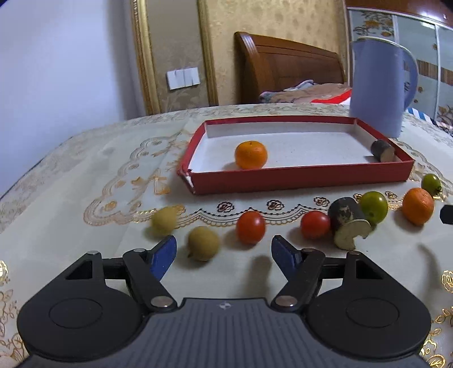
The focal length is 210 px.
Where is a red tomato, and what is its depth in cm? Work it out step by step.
Position in the image: (251, 227)
Edge pixels: (250, 211), (250, 245)
Size in pixels = 245 - 211 = 34 px
Physical size: about 3.0 cm
Depth = focal length * physical size / size in pixels = 210 * 3.0 / 34 = 18.5 cm
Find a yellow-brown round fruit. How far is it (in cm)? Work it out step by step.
Position in the image: (203, 243)
Edge pixels: (187, 244), (220, 244)
Size in pixels = 220 - 187 = 33 px
Physical size: about 2.7 cm
Depth = focal length * physical size / size in pixels = 210 * 2.7 / 33 = 17.2 cm
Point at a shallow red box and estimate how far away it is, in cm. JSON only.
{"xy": [297, 178], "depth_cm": 23.2}
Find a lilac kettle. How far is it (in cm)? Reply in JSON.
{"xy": [378, 85], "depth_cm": 34.2}
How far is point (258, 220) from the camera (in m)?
0.183
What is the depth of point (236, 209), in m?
0.227
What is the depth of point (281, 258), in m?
0.119
